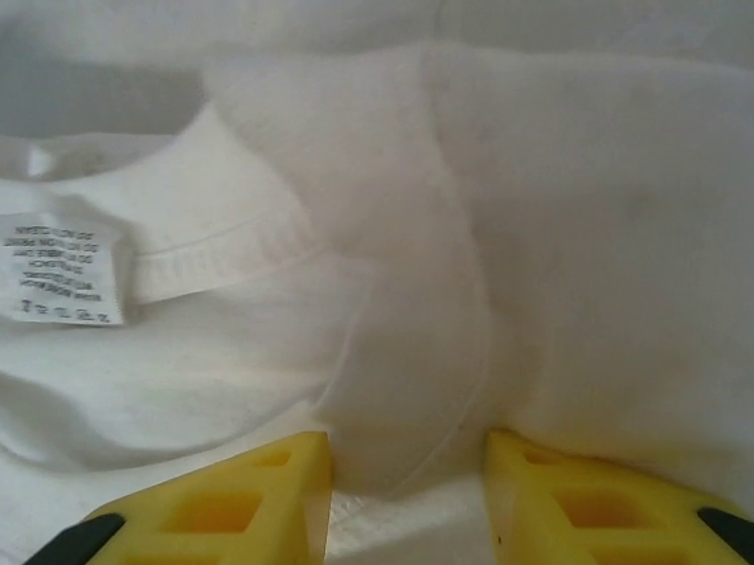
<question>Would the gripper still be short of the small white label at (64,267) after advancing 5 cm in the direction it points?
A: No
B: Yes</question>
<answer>A</answer>
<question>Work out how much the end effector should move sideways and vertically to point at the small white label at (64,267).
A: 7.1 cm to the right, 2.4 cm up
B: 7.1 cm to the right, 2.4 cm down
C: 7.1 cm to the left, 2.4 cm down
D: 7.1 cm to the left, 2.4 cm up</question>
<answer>D</answer>
